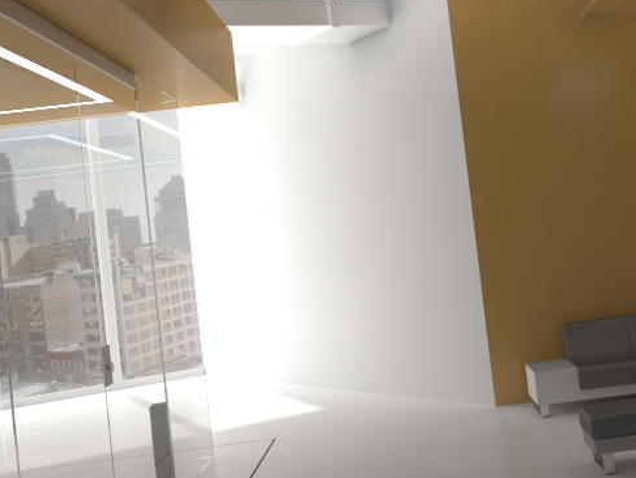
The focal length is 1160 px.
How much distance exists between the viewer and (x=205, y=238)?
59.9 ft

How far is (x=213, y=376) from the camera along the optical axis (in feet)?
59.9

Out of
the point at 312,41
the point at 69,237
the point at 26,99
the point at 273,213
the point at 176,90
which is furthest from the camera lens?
the point at 273,213

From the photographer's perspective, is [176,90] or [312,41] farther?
[312,41]

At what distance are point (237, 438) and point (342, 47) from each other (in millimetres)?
4745

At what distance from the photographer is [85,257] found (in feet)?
24.0

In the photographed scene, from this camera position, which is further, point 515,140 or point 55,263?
point 515,140

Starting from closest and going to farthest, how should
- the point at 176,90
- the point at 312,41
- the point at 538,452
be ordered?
the point at 538,452 < the point at 176,90 < the point at 312,41

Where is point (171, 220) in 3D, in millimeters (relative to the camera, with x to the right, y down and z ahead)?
(-1233, -169, 10071)

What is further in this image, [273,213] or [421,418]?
[273,213]

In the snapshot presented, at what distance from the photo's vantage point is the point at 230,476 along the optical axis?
983 cm

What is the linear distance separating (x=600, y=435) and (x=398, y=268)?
17.5ft

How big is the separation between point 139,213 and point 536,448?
3.58 m

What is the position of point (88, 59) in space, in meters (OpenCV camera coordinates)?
(-1.51, -1.19, 7.81)

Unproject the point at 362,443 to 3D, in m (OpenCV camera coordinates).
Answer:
(0.41, 1.81, 10.50)

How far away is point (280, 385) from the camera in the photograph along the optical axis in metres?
15.8

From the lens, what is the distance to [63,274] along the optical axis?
22.3 ft

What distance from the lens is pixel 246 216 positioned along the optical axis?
1675cm

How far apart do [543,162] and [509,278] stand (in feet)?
4.00

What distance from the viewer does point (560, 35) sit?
11.5 meters

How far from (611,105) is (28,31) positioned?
263 inches

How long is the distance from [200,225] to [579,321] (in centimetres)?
851

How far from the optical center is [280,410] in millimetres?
13379
